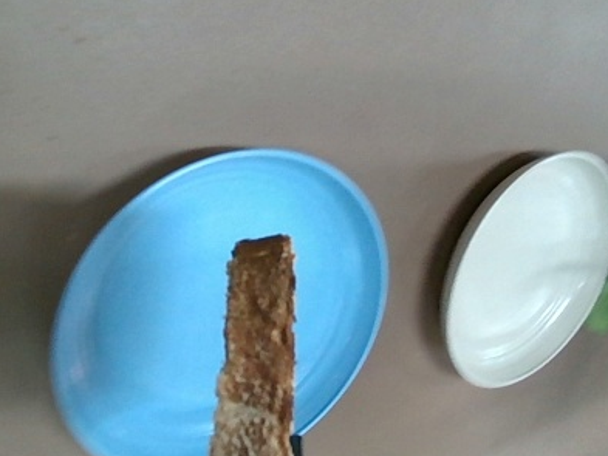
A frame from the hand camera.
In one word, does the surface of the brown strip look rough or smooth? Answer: Rough
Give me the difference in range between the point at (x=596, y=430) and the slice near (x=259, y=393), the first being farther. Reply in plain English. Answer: 22.7 in.
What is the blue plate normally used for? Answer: It is normally used for holding or serving food.
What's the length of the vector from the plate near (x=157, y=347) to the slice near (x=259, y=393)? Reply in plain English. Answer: They're about 8.4 in apart.
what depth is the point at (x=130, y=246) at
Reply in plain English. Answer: 11.7 in, roughly.
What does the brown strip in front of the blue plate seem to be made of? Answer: It seems to be made of toasted bread, or something made to look like it.
